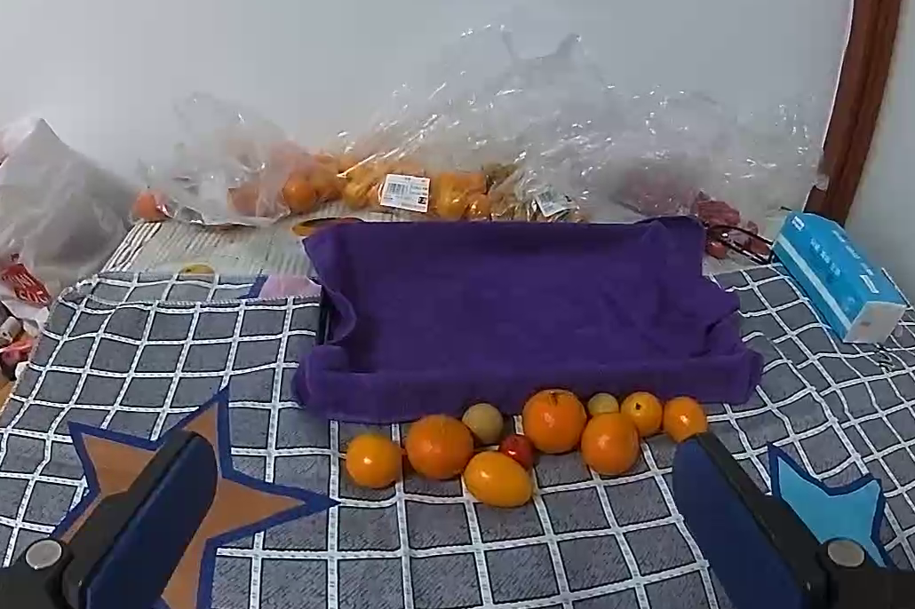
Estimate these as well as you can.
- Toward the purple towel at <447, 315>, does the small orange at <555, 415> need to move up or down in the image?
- up
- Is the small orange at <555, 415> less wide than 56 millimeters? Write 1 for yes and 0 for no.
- 1
